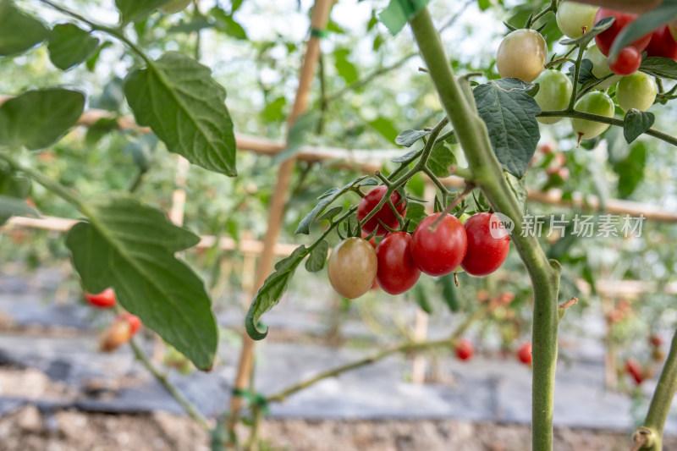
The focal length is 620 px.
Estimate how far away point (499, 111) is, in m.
0.247
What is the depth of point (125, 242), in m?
0.324
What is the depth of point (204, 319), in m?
0.318
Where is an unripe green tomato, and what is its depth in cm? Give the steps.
Pixel: (352, 267)
Edges: (348, 298), (357, 238)
Span in the image = √((357 − 348)² + (298 − 238)²) = 61 px
Actual span ≈ 2.9 cm
Depth = focal length × actual span / span in the image = 620 × 2.9 / 61 = 29.5 cm
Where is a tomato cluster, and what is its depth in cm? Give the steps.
Pixel: (414, 249)
Edges: (329, 259), (509, 237)
Span in the image = √((509 − 329)² + (259 − 237)²) = 181 px
Actual span ≈ 8.5 cm
Depth = focal length × actual span / span in the image = 620 × 8.5 / 181 = 29.1 cm
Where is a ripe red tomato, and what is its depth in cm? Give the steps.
Pixel: (396, 264)
Edges: (394, 232), (397, 294)
Span in the image = √((397 − 394)² + (294 − 232)²) = 62 px
Actual span ≈ 2.9 cm
Depth = focal length × actual span / span in the image = 620 × 2.9 / 62 = 29.0 cm
